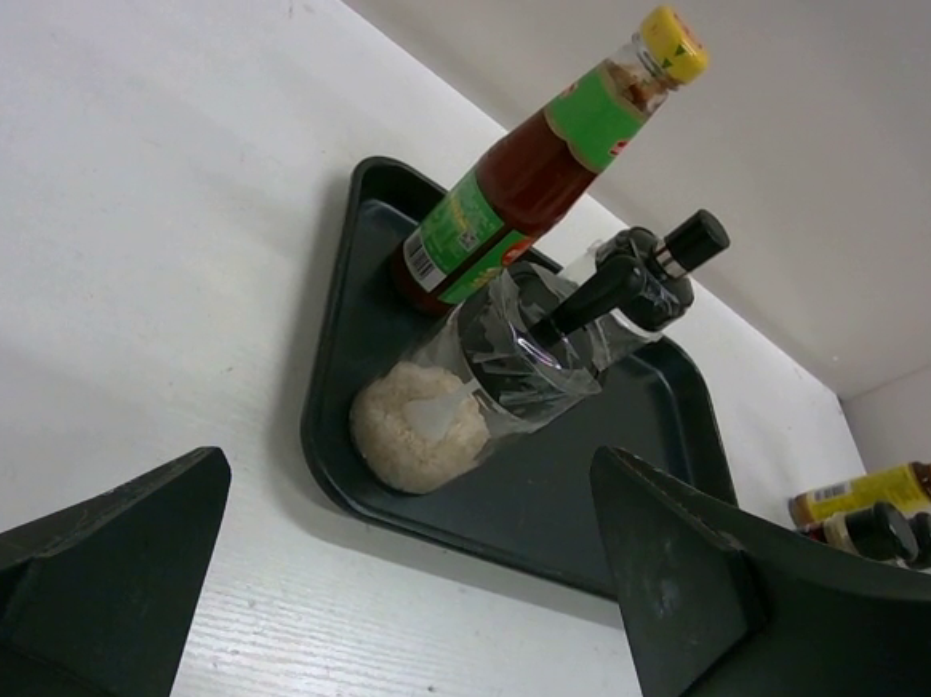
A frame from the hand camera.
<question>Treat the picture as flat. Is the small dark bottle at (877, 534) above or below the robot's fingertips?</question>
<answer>below</answer>
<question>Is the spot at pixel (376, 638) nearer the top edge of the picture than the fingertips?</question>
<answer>no</answer>
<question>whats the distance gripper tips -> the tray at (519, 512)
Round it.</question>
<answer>8 inches</answer>
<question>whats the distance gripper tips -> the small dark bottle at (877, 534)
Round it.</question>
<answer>17 inches</answer>
